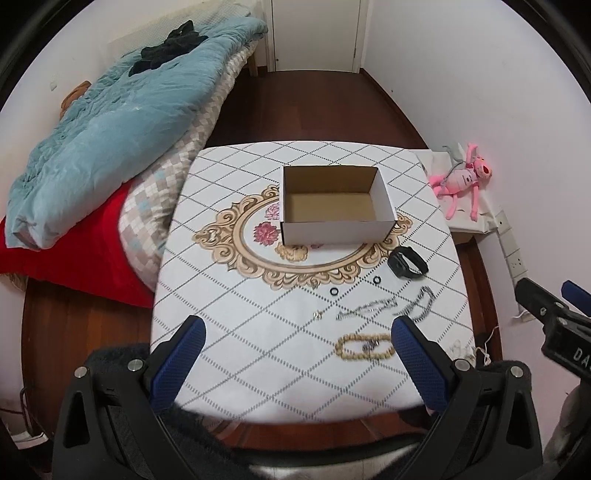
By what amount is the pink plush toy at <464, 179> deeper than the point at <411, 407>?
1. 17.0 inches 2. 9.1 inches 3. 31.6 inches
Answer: 1.
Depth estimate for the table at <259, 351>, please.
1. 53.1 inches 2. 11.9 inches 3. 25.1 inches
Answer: 2.
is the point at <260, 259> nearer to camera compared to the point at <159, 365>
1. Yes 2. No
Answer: 2.
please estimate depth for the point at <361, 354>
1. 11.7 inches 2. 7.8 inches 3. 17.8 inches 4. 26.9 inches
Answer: 1.
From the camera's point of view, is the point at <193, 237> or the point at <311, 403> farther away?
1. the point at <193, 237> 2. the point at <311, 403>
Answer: 1.
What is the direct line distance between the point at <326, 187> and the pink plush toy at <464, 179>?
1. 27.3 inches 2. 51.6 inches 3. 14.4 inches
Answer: 1.
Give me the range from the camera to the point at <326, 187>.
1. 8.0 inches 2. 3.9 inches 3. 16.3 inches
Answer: 3.
